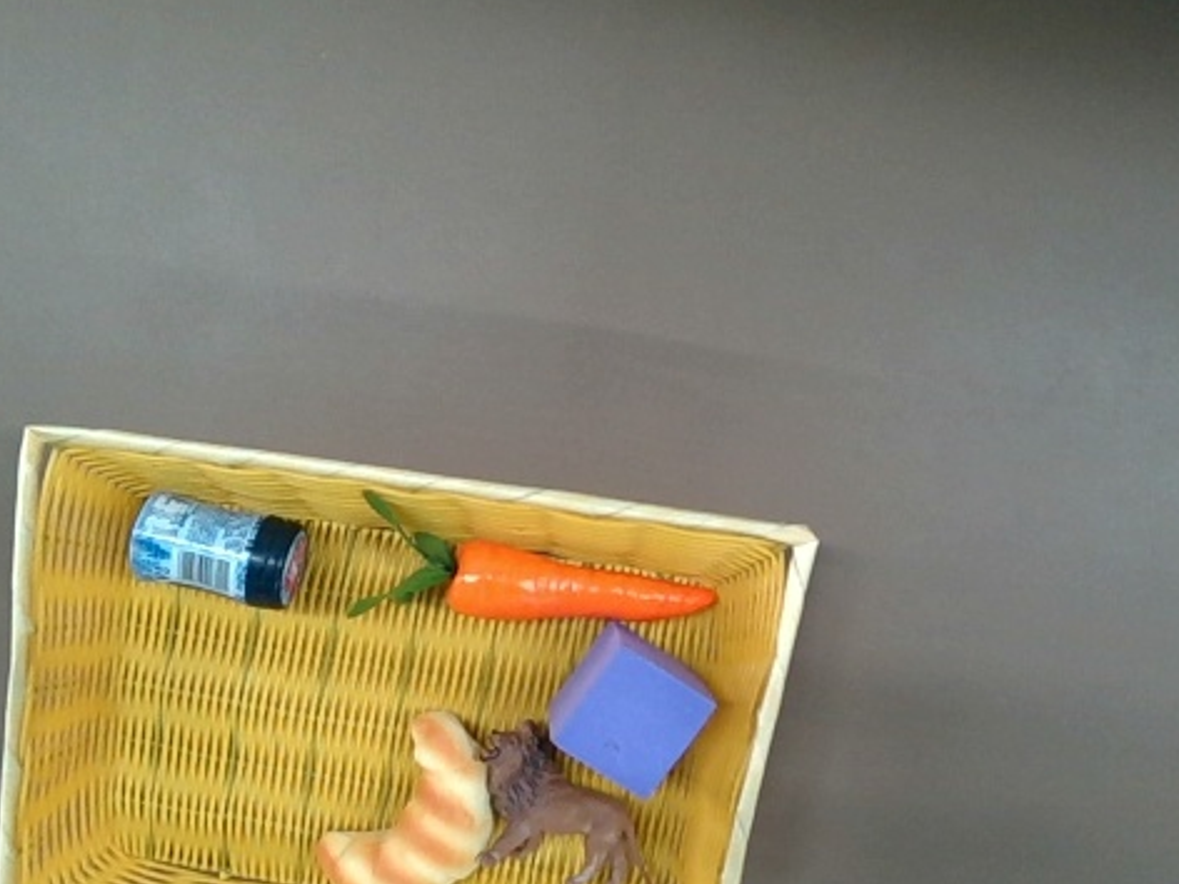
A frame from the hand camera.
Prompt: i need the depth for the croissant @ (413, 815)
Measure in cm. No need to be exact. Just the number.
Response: 53

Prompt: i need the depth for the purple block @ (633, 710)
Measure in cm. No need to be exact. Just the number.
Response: 48

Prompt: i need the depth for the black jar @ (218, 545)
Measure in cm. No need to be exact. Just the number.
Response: 48

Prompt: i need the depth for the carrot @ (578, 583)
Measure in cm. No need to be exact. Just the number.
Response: 51

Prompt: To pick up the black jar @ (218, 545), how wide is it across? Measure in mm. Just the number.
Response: 42

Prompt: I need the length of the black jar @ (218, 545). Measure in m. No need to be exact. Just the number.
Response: 0.09

